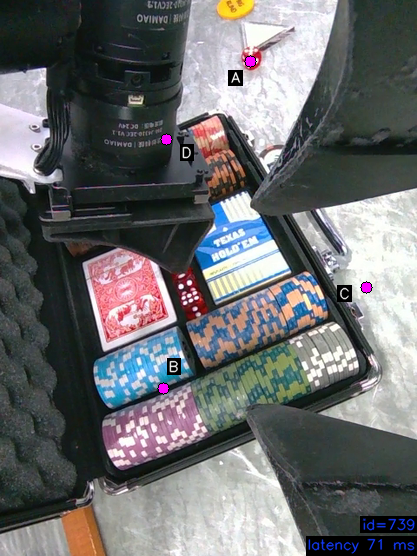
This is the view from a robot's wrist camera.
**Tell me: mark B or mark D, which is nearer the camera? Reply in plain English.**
mark D

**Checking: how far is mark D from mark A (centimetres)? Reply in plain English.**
Approximately 31.3 cm.

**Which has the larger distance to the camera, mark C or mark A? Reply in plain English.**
Probably mark A.

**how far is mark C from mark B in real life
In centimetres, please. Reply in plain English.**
Close to 18.2 cm.

